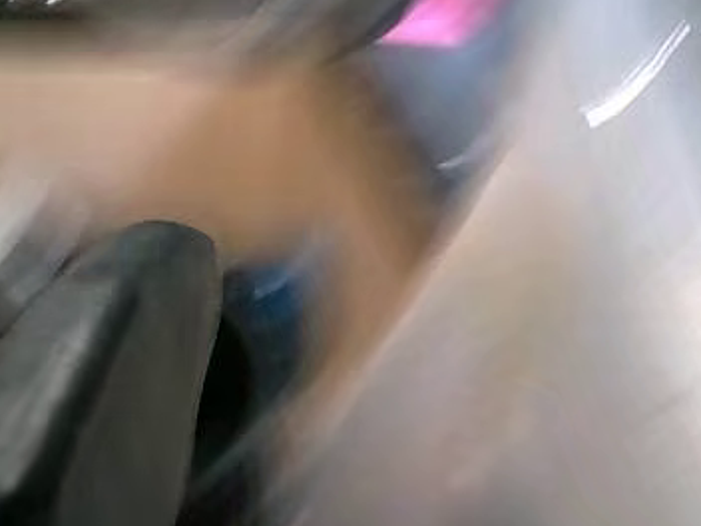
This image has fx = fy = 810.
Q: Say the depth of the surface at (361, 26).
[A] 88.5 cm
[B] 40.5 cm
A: B
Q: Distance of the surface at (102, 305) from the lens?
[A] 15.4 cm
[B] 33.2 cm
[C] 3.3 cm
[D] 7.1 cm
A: D
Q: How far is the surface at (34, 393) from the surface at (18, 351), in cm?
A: 0.6 cm.
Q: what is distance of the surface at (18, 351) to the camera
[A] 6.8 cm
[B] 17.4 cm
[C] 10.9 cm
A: A
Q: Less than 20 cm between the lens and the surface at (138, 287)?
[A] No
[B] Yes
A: B
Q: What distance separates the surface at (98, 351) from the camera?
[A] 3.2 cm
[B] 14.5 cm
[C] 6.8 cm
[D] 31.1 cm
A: C
